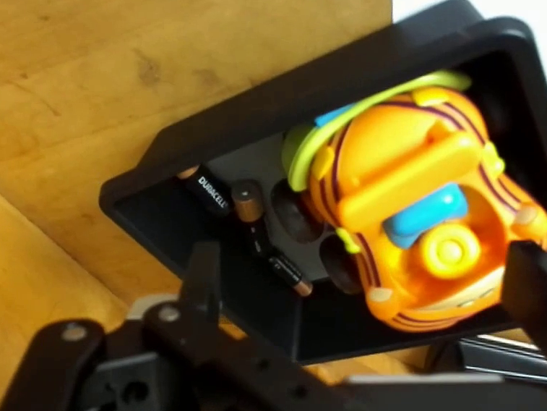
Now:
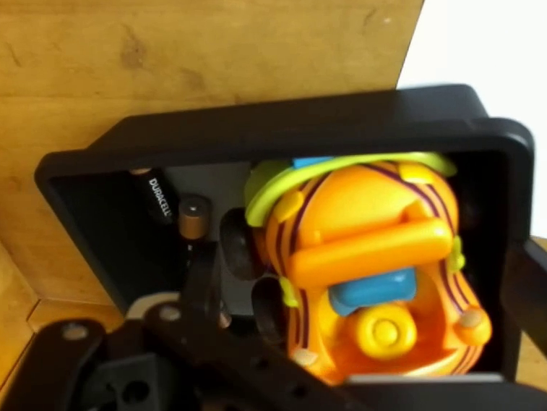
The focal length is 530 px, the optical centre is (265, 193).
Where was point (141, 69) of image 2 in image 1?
[160, 83]
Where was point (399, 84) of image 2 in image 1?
[395, 17]
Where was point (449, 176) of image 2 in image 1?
[465, 89]
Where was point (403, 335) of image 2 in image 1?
[467, 249]
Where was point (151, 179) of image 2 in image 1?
[200, 178]
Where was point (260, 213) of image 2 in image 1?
[301, 177]
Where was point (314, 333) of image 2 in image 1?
[383, 271]
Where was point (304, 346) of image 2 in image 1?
[378, 285]
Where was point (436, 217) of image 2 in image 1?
[460, 130]
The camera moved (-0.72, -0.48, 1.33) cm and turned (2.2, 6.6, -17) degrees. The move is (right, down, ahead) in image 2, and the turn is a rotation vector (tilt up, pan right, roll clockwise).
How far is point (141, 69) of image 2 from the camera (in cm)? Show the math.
Same point in image 1: (160, 83)
Lens distortion: small
With the camera's turn undone = (160, 83) rotated by (-2.2, -6.6, 17) degrees = (132, 66)
Shift in x = 132 - 141 = -9 px, too small to triangulate
Depth by eye ≈ 21.4 cm
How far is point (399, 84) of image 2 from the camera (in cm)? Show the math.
Same point in image 1: (395, 17)
Lens distortion: small
With the camera's turn undone = (395, 17) rotated by (-2.2, -6.6, 17) degrees = (372, 78)
Shift in x = 372 - 399 = -27 px
Pixels from centre = 372 - 265 = 107 px
Depth = (focal length * move right - pixels from centre * move ahead) / shift = (530 * (-0.72) - 107 * 1.33) / (-27) = (-381.6 - 142.31) / (-27) = -523.91 / (-27) = 19.4 cm
